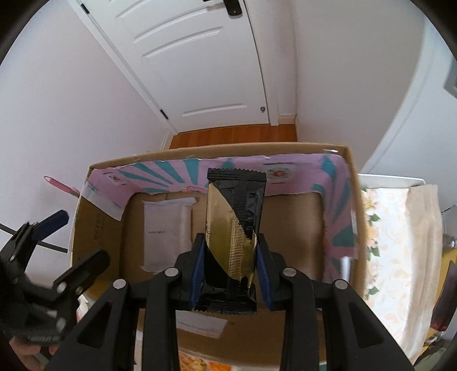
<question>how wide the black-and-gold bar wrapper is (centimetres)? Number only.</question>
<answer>3.1</answer>
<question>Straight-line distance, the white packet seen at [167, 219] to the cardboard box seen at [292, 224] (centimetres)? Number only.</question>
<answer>15.1</answer>
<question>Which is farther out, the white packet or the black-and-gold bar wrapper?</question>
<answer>white packet</answer>
